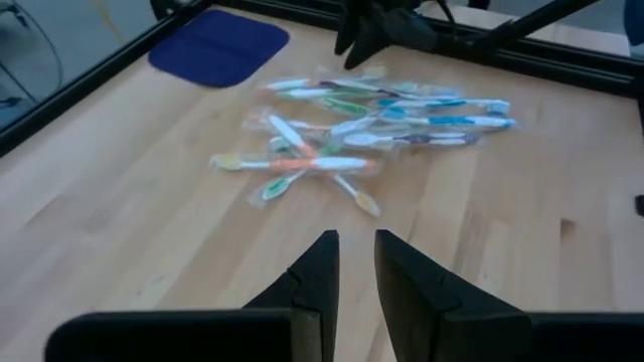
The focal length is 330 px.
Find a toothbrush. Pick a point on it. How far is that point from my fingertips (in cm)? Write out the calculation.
Where the fingertips would meet: pixel (354, 241), depth ≈ 11.0 cm
Toothbrush: pixel (224, 161), depth ≈ 38.9 cm
Forward = object depth − fingertip depth = 38.9 − 11.0 = 27.9 cm
Right of the fingertips ≈ -12.9 cm
Down from the fingertips ≈ -4.6 cm
Straight-line distance = √(forward² + right² + down²) = √(27.9² + (-12.9)² + (-4.6)²) = 31.1 cm
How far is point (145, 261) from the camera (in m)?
0.316
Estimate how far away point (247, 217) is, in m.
0.343
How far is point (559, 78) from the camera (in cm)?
46.7
